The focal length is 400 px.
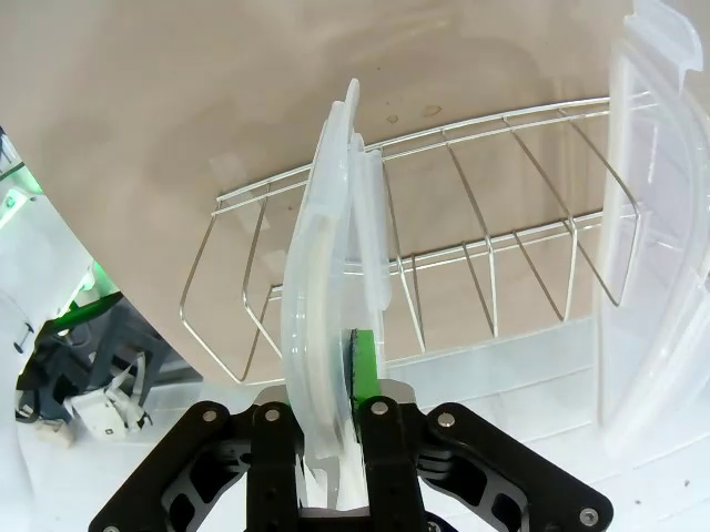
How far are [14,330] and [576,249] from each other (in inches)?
21.19

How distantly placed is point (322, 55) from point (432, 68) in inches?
2.34

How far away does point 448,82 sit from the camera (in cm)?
20.2

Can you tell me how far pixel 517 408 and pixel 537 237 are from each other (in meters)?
1.15

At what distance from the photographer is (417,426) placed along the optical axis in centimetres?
10.5

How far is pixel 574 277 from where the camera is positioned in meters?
0.30

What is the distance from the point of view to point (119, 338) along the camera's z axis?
161.2cm

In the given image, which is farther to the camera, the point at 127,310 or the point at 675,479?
the point at 127,310

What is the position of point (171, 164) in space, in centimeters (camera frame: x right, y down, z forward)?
(-11.8, -7.0, 23.6)

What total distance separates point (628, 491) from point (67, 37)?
1.46m

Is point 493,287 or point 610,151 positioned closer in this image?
point 610,151

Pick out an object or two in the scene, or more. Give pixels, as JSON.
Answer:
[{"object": "lid", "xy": [331, 255]}]

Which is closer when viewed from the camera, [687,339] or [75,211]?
[687,339]

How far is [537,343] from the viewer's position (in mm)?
1380

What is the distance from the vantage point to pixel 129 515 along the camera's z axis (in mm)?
69

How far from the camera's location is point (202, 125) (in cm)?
22.0

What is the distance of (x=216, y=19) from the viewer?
0.18 m

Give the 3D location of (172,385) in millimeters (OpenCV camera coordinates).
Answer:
(-959, 585, 1931)
